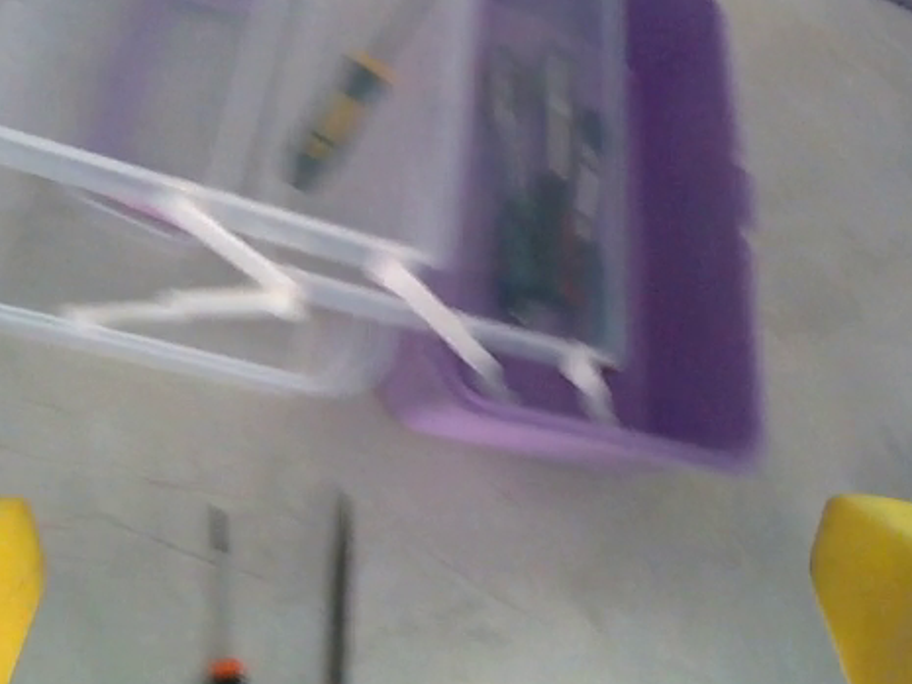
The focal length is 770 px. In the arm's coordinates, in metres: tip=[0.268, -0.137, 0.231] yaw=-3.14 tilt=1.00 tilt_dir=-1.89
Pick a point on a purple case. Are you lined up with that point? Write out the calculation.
Purple case: at (687, 392)
Going straight down, the gripper lands at: (148, 603)
Gap right in the picture ≈ 0.221 m
Gap up in the picture ≈ 0.091 m
Picture right, in the arm's axes = (cos(yaw), sin(yaw)) = (cos(-3.14), sin(-3.14)) = (-1.000, -0.002)
Picture up, in the arm's axes = (-sin(yaw), cos(yaw)) = (0.002, -1.000)
Move = gap right × picture right + gap up × picture up = 0.221 × (-1.000, -0.002) + 0.091 × (0.002, -1.000) = (-0.221, -0.091) m
Goal = tip + move = (0.268, -0.137) + (-0.221, -0.091) = (0.047, -0.228) m
Distance to move = √((-0.221)² + (-0.091)²) = 0.239 m
Lined up (within 0.02 m)? 0.239 ≥ 0.02, so no
